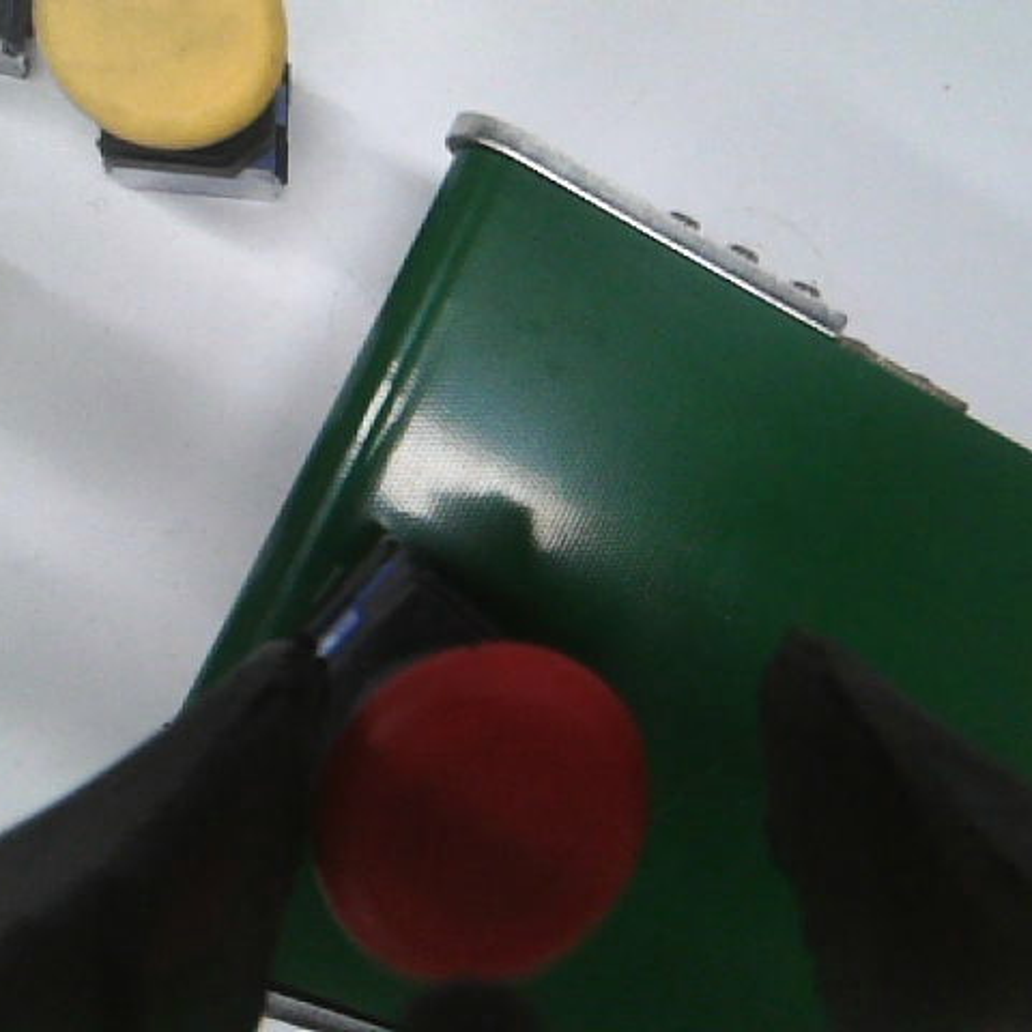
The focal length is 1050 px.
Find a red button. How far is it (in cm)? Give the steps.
Location: (480, 826)
Edge pixels: (317, 811), (646, 811)
Size in pixels = 646 − 317 = 329 px
Real size ≈ 3.6 cm
Depth = focal length × real size / size in pixels = 1050 × 3.6 / 329 = 11.5 cm
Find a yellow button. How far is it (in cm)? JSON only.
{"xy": [166, 74], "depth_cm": 16.9}
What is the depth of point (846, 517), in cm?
20.5
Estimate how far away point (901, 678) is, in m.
0.21
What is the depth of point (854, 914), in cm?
10.1
